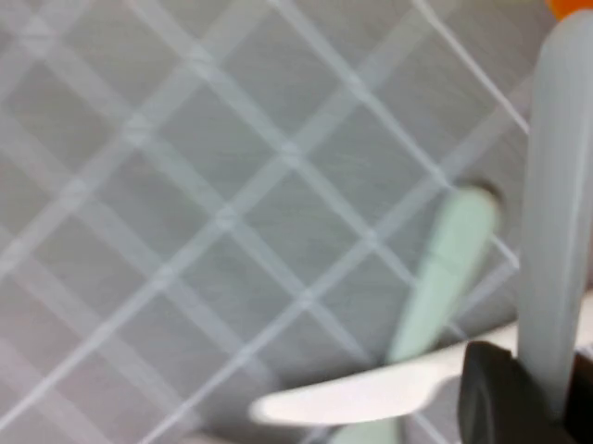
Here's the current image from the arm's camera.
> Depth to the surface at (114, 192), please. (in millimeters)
246
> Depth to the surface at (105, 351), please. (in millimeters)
259
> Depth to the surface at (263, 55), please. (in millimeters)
233
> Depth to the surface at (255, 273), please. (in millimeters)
252
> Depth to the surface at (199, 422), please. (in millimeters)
264
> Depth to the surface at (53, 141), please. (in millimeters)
241
